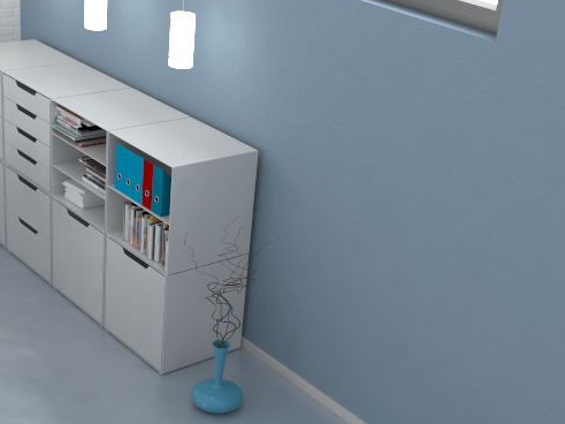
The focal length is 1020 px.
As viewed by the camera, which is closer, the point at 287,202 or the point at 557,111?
the point at 557,111

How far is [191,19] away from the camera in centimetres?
496

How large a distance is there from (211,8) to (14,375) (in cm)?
211

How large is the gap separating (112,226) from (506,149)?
2.28 m

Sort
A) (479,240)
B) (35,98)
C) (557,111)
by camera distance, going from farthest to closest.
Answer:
(35,98), (479,240), (557,111)

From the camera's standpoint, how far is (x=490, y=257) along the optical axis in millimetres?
4153

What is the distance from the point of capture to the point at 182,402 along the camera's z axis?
16.5ft

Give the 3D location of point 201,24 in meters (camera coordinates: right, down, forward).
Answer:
(-0.42, -0.96, 5.33)

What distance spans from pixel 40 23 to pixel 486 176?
11.9ft

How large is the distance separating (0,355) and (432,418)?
2.26 meters

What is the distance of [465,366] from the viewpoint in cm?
436

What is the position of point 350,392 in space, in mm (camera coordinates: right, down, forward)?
(333, 884, 4973)

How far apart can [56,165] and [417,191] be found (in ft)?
7.41

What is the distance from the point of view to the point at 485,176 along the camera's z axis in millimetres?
4099

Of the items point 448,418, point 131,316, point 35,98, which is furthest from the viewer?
point 35,98

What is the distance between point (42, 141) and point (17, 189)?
0.50m

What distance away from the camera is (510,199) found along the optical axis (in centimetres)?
403

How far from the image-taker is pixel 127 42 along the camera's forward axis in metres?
5.89

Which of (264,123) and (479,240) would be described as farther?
(264,123)

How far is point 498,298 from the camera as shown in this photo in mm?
4159

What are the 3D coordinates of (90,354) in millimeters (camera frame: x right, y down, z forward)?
(-1017, 752, 5348)

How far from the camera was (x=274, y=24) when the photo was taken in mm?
4898

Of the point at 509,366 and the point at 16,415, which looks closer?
the point at 509,366
